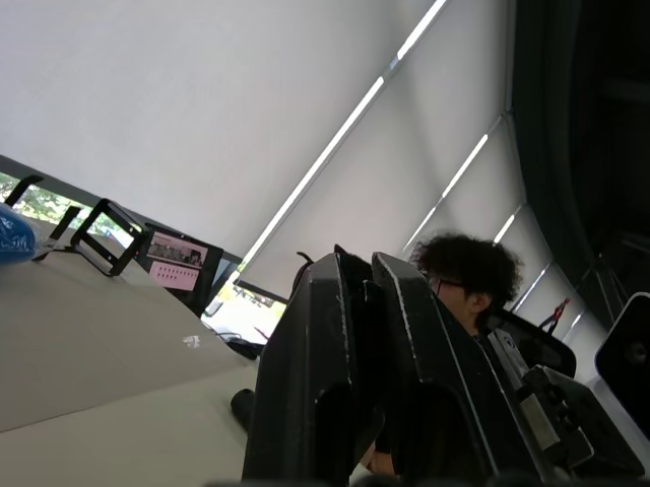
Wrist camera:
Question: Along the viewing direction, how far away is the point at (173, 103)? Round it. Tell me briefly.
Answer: Maybe 97 centimeters.

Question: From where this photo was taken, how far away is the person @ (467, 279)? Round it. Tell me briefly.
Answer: Close to 90 centimeters.

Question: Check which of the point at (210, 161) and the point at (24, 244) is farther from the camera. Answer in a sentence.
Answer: I'd go with the point at (210, 161).

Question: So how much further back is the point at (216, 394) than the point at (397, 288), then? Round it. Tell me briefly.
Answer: Estimated 44 centimeters.

